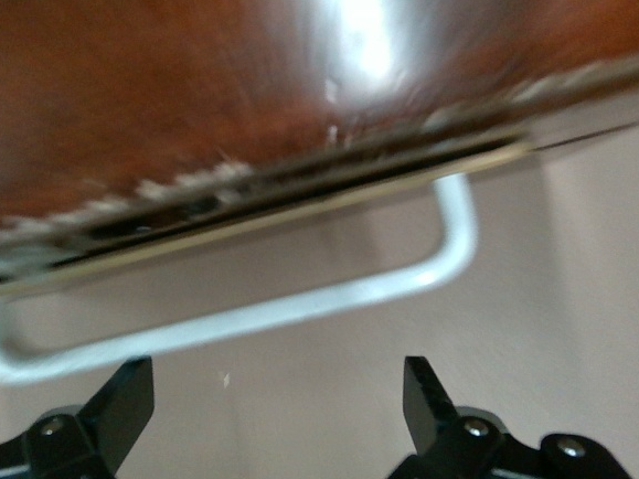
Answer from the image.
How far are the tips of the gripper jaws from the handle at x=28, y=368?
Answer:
roughly 8.4 cm
